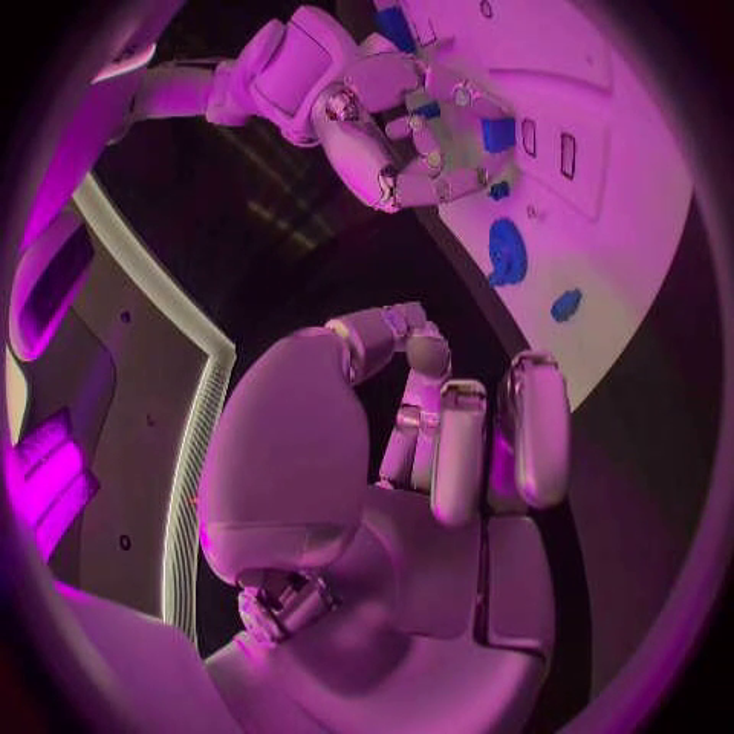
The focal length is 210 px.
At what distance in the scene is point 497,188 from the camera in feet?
0.475
